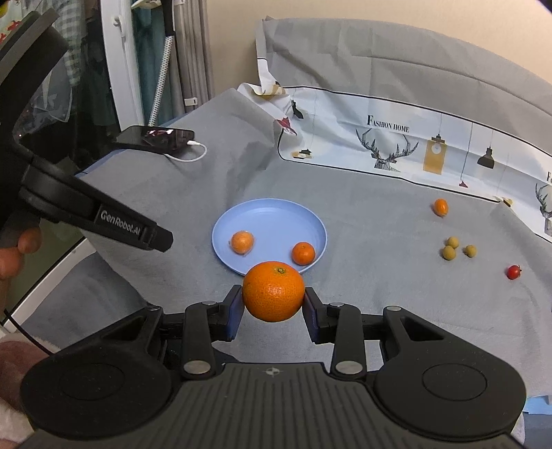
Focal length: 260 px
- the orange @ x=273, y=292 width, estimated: 3.2 cm
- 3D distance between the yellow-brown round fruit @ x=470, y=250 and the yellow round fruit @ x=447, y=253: 6.7 cm
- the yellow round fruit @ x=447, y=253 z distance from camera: 42.0 cm
